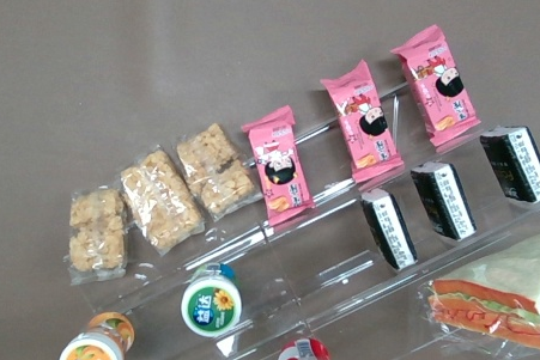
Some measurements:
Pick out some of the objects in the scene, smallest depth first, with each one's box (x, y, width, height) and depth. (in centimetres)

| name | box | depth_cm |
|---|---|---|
| black rectangular box | [411, 161, 66, 79] | 43.7 |
| black rectangular box | [360, 188, 57, 82] | 44.2 |
| pink snack package | [392, 25, 88, 121] | 49.9 |
| pink snack package | [321, 60, 83, 123] | 50.4 |
| pink snack package | [242, 105, 73, 121] | 51.4 |

